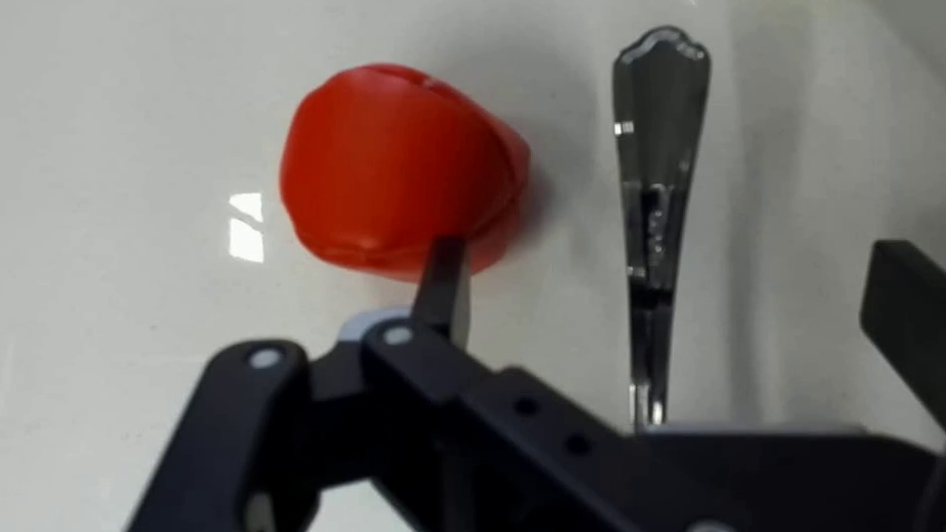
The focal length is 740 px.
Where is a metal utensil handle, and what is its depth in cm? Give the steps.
Position in the image: (661, 114)
Opposite edges: (630, 356), (666, 26)
Span in pixels = sqrt((666 - 630)^2 + (356 - 26)^2) = 332 px
Real span ≈ 7.2 cm
Depth = focal length * real span / span in pixels = 740 * 7.2 / 332 = 16.0 cm
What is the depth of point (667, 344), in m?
0.153
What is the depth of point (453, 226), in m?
0.169
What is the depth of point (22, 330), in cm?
22.8
